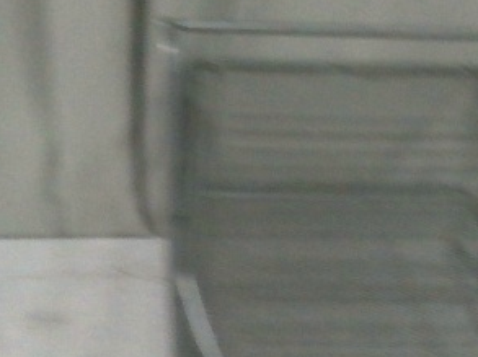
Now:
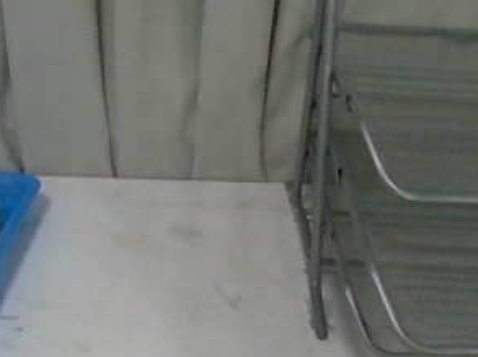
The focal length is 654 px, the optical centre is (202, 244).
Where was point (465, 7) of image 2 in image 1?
[367, 43]
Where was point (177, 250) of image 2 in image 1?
[29, 347]
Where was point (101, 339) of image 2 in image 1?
out of view
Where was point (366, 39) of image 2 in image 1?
[249, 85]
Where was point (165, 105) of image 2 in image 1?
[22, 160]
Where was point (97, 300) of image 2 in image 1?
out of view
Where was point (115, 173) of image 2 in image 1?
out of view
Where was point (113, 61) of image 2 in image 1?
out of view
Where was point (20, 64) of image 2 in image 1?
out of view
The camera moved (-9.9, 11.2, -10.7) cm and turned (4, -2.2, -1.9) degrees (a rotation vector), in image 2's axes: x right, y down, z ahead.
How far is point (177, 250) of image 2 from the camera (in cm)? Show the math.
Match in image 1: (29, 347)
Lens distortion: small
With the camera's turn undone = (29, 347) rotated by (-4, 2.2, 1.9) degrees = (49, 388)
Parallax in y = 388 − 250 = 138 px
Pixels from centre = 388 − 244 = 144 px
Depth = (focal length × move down − pixels from centre × move ahead) ÷ parallax = (654 × 11.2 − 144 × (-10.7)) ÷ 138 = (7324.8 − (-1540.8)) ÷ 138 = 8865.6 ÷ 138 = 64.2 cm
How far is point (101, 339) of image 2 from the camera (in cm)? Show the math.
Match in image 1: out of view, so can't triangulate
Depth by eye ≈ 51.9 cm
